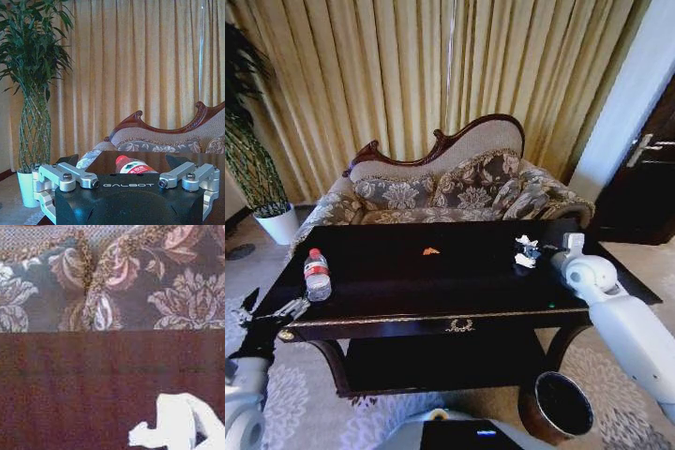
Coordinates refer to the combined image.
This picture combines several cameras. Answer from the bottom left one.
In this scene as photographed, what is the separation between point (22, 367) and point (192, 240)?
3.199 ft

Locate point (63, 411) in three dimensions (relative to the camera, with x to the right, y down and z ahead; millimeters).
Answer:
(-31, 48, 281)

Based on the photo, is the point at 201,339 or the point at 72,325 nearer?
the point at 201,339

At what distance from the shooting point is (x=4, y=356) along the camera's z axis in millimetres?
360

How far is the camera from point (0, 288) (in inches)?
53.40

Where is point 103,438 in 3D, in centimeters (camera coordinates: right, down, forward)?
(-0.5, 5.9, 24.8)

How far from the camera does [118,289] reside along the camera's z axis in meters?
1.27

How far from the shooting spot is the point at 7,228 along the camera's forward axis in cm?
152.9

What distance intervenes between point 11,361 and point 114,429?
0.429 ft

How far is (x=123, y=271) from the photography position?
126.5 cm

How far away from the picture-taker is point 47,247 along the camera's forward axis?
1.37m

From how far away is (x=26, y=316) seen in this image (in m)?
1.36

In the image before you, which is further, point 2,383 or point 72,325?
point 72,325

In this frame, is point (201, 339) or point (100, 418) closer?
point (100, 418)

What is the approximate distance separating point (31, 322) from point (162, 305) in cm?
40.9

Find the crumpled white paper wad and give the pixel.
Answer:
(198, 439)

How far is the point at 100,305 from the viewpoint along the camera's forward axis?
130.1 centimetres

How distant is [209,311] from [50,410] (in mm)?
1007
